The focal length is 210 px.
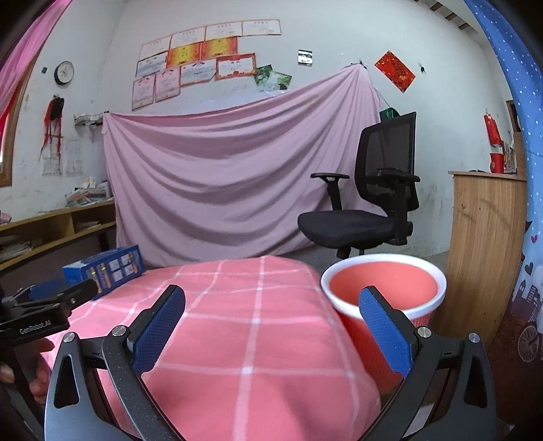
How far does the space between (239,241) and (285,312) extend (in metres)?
0.976

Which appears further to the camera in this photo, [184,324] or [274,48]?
[274,48]

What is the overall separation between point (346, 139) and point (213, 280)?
3.780 ft

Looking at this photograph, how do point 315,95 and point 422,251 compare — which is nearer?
point 315,95

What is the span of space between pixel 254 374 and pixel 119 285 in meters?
0.388

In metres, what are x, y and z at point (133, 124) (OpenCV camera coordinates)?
(-0.904, -0.676, 1.050)

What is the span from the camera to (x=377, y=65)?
1.112 metres

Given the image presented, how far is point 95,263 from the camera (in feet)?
1.041

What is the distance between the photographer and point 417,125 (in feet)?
3.984

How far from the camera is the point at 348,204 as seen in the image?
1.237 meters

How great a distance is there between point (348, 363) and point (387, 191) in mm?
956

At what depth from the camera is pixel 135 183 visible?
3.654ft

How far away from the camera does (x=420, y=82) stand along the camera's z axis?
1.134m

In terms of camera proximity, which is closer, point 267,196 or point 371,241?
point 371,241

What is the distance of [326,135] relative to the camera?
1.183m

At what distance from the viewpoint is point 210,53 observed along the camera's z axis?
1062 millimetres

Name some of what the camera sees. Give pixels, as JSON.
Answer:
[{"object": "wooden cabinet", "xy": [485, 244]}]

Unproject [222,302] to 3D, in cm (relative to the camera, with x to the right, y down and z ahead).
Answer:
(-7.7, 12.5, 32.3)
